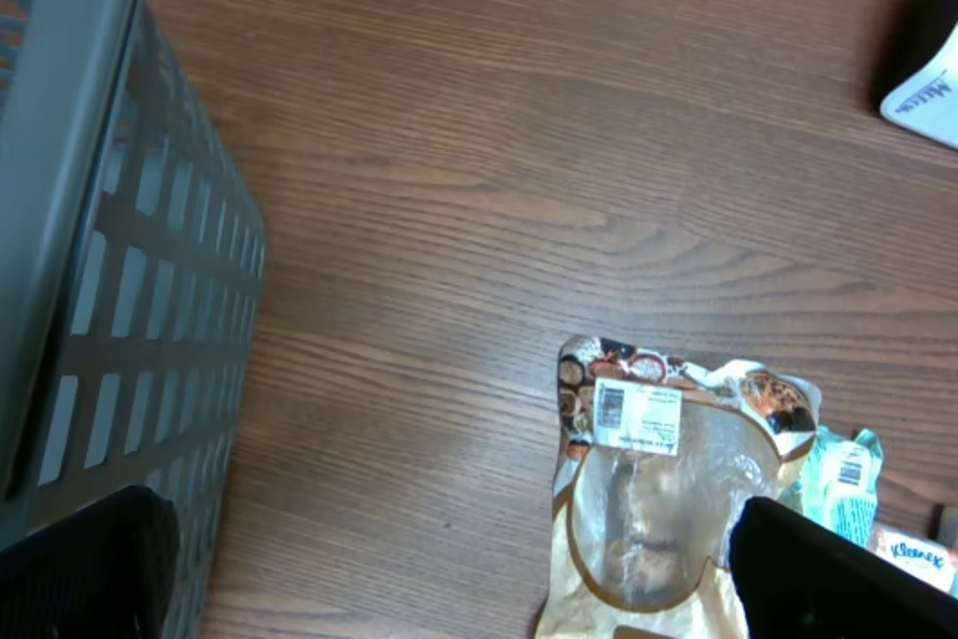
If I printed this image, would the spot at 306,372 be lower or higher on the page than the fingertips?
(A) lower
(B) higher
B
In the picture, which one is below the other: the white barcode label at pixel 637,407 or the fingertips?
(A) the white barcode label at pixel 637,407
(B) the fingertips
B
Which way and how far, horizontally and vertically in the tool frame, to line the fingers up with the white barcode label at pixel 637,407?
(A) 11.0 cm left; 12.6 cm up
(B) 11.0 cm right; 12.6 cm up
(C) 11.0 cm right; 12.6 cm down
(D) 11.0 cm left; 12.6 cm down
C
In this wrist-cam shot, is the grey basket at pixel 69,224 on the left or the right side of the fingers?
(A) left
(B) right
A
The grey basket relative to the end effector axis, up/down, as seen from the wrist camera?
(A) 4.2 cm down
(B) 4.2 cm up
B
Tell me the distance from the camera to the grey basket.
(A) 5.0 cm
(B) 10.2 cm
B
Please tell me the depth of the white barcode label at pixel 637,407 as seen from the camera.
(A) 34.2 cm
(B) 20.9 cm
A
